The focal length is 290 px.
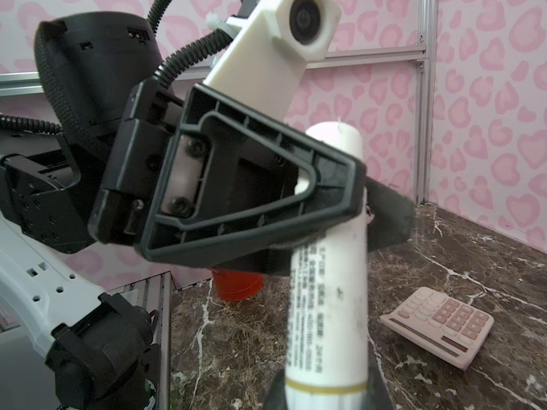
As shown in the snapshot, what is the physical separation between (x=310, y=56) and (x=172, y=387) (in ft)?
1.449

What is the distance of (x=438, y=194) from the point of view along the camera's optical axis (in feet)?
2.555

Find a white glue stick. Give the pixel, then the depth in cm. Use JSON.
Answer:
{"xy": [328, 307], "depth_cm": 7.8}

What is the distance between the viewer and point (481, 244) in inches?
22.08

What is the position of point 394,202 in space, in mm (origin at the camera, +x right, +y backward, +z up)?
(46, -101, 1)

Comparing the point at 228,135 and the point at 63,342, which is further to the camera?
the point at 63,342

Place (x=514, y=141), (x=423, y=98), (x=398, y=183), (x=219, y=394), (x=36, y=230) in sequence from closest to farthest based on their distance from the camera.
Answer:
(x=36, y=230) < (x=219, y=394) < (x=514, y=141) < (x=423, y=98) < (x=398, y=183)

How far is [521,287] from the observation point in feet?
1.424

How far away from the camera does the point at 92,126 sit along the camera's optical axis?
0.612 ft

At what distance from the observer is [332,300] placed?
78 mm

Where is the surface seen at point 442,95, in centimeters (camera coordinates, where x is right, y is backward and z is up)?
(45.1, -69.3, 27.2)

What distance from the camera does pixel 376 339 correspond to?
41.3cm

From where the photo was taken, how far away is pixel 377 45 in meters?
0.679

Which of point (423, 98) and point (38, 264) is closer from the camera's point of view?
point (38, 264)

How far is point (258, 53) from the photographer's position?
0.446ft

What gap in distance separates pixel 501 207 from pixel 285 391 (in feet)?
2.457

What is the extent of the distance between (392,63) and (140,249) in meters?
0.780

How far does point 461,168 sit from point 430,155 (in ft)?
0.358
